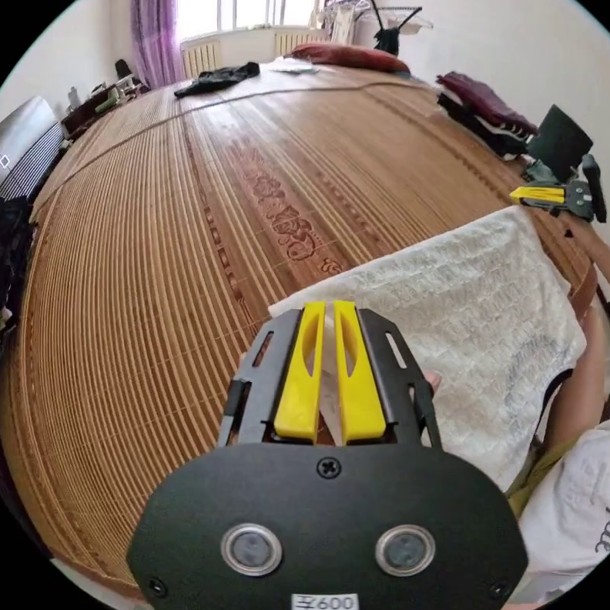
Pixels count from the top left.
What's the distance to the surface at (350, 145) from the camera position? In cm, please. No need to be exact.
55 cm

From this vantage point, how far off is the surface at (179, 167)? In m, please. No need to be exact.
0.50 m

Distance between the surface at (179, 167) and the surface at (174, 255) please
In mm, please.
335 mm

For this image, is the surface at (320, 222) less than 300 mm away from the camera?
no

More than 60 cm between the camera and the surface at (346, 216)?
no

